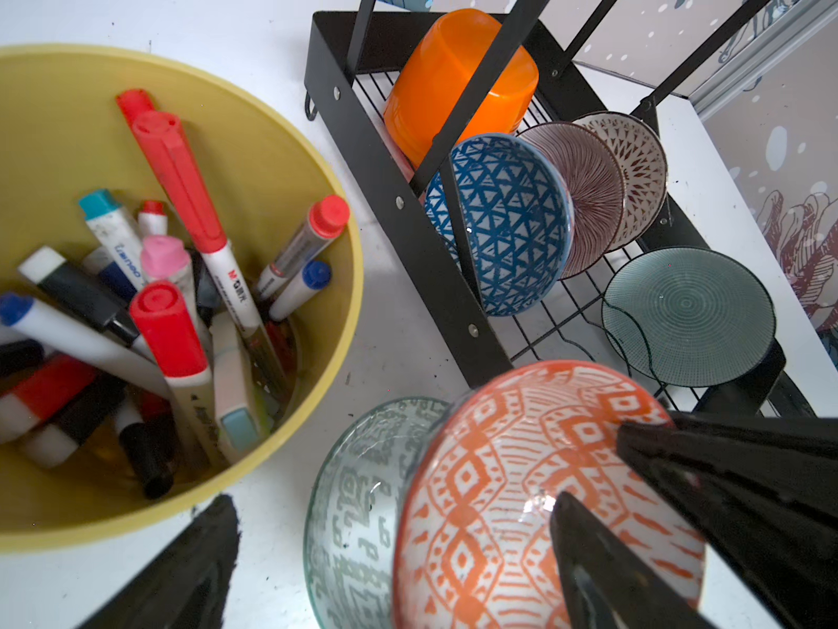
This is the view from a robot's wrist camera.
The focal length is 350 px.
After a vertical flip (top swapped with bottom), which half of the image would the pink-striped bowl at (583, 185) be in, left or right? right
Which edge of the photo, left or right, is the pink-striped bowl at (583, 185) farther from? left
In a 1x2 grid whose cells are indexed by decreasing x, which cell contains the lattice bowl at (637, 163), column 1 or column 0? column 0
